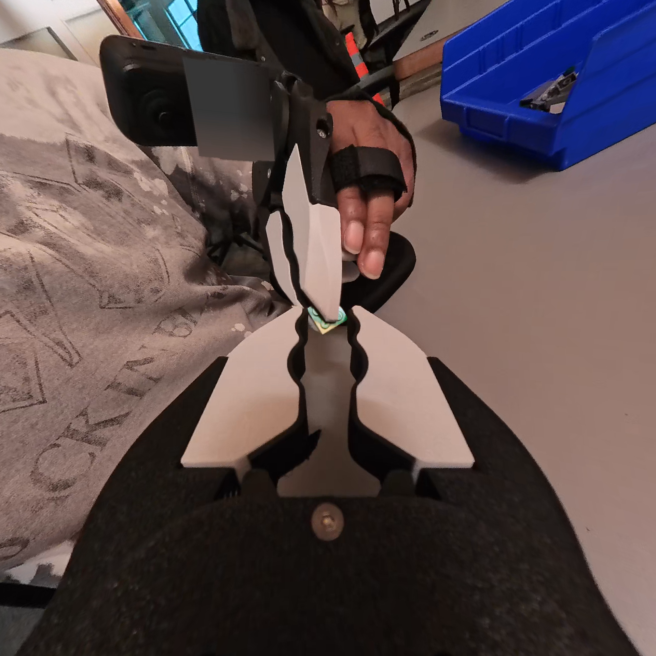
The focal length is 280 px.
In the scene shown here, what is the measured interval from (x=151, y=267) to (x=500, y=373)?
27.4cm

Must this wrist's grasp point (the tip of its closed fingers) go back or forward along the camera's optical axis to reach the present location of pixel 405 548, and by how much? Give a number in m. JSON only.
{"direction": "back", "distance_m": 0.098}

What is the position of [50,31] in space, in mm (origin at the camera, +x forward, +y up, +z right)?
(3403, 3669, -3437)

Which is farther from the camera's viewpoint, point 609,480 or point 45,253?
point 45,253

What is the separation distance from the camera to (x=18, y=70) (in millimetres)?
215

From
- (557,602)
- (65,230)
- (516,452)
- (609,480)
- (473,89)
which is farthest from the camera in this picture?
(473,89)

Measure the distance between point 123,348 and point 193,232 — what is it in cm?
14.1

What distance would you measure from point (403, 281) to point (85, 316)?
0.26 meters

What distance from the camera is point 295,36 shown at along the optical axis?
2.826 ft

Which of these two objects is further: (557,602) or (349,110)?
(349,110)

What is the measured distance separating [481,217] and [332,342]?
196mm

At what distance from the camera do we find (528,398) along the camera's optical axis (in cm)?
16.8

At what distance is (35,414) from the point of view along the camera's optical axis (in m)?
0.17

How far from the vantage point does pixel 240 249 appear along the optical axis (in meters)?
2.15

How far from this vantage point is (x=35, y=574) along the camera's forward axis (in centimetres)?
21.8

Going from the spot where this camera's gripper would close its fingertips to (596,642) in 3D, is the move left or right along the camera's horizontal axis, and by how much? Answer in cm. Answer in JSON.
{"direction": "right", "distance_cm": 3.9}

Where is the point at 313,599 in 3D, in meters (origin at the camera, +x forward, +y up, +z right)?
(0.041, -0.040, -0.002)

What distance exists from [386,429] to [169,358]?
20.1 centimetres

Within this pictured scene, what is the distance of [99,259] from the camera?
199 mm

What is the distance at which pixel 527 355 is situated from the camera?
183mm

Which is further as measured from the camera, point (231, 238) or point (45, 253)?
point (231, 238)

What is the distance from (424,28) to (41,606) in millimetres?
1093

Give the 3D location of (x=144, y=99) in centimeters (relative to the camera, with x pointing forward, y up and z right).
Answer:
(14.0, 11.6, -9.4)

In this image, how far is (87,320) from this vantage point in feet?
0.62

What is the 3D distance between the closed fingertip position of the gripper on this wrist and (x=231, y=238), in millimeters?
322

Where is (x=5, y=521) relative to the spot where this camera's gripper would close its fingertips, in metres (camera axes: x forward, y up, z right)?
(0.011, -0.118, -0.182)

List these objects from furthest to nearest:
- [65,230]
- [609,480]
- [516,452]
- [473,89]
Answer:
[473,89] > [65,230] > [609,480] > [516,452]
